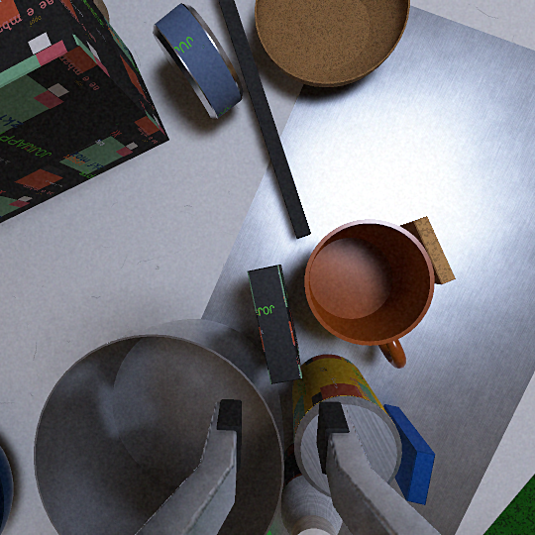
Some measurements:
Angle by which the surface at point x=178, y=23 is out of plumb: 73°
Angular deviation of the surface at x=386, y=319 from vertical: 4°
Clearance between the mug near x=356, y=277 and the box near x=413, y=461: 1.8 in
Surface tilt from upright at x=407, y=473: 2°
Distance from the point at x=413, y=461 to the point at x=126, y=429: 10.0 in
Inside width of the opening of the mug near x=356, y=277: 3.3 in
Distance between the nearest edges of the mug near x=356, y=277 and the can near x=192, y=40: 5.4 in
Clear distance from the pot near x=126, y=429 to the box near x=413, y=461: 3.4 in
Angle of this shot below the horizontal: 87°
